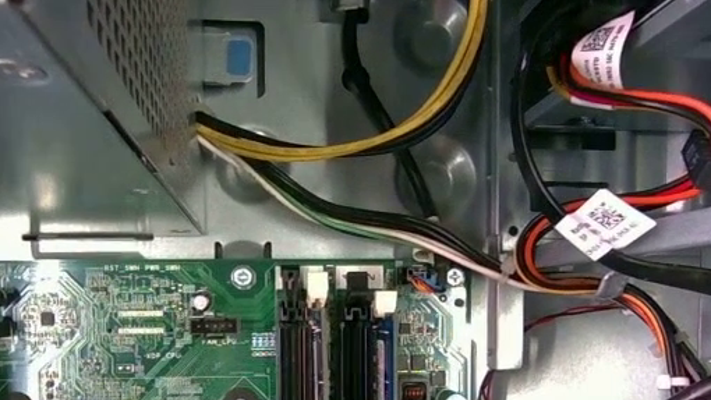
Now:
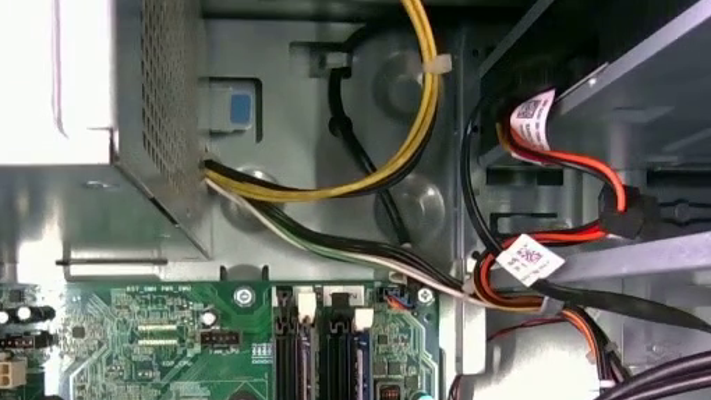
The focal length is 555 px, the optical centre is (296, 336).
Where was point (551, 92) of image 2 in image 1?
[628, 16]
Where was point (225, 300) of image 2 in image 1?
[220, 281]
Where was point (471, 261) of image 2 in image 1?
[509, 237]
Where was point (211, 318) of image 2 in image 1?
[203, 302]
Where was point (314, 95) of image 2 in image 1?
[325, 43]
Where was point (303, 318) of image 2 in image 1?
[312, 302]
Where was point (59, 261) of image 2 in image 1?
[26, 235]
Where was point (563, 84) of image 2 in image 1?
[646, 4]
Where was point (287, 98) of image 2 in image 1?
[294, 46]
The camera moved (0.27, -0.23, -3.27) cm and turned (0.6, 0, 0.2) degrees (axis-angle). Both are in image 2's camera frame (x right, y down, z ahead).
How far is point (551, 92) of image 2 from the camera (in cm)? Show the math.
Match in image 1: (628, 16)
Lens distortion: small
Corrected for the turn = (628, 16) rotated by (-0.6, 0, -0.2) degrees = (625, 23)
Disparity in x = 625 - 551 = 74 px
Pixels from centre = 625 - 296 = 329 px
Depth = (focal length * move right - pixels from centre * move ahead) / disparity = (555 * 0.27 - 329 * (-3.27)) / 74 = (149.85 - (-1075.83)) / 74 = 1225.68 / 74 = 16.6 cm
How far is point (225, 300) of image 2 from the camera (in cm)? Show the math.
Match in image 1: (220, 281)
Lens distortion: small
Corrected for the turn = (220, 281) rotated by (-0.6, 0, -0.2) degrees = (220, 287)
Disparity in y = 287 - 300 = -13 px
Pixels from centre = 287 - 336 = -49 px
Depth = (focal length * move down - pixels from centre * move ahead) / disparity = (555 * (-0.23) - (-49) * (-3.27)) / (-13) = (-127.65 - 160.23) / (-13) = -287.88 / (-13) = 22.1 cm
